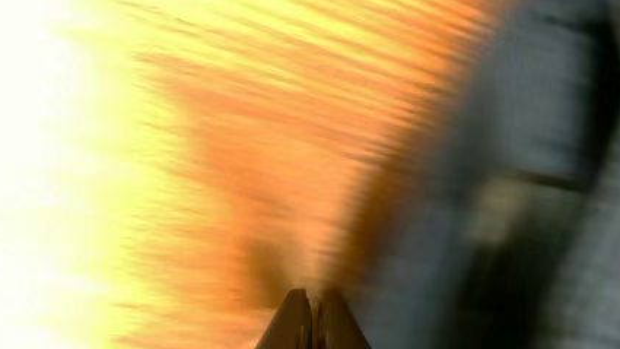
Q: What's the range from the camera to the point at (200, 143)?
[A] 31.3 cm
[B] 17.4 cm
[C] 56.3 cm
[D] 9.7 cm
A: D
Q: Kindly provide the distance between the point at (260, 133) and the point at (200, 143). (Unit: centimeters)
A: 1.2 cm.
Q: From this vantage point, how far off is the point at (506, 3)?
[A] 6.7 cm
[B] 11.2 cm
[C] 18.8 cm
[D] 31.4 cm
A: B
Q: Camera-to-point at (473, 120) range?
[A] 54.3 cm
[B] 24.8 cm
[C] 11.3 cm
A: C
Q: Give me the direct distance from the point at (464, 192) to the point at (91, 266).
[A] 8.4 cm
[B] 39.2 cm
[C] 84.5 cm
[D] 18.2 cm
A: A
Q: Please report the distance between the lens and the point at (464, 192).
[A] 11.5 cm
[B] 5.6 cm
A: A
